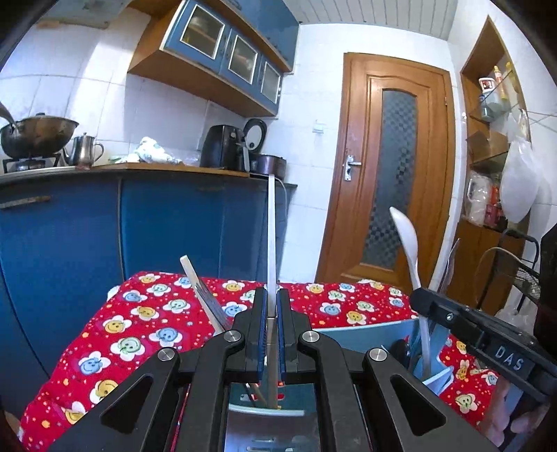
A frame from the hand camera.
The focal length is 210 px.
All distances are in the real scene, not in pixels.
distance the spot at <159, 137> to the spot at <445, 243> = 189.5 centimeters
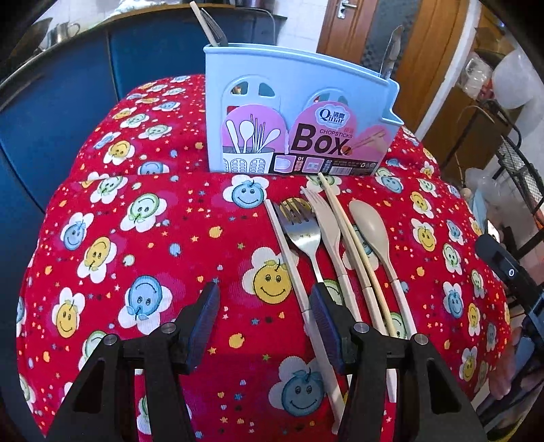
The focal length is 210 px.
distance the spot at <390, 306> to the spot at <335, 287> = 4.7 centimeters
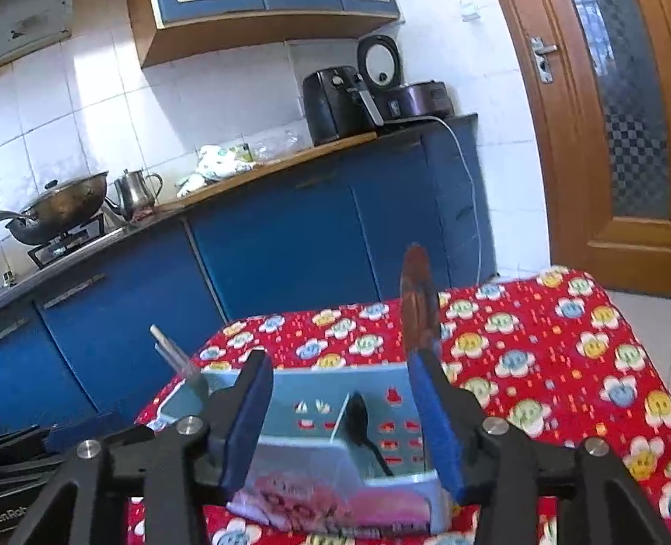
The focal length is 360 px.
distance the spot at <421, 199> to the spot at <369, 325> = 85.2 centimeters
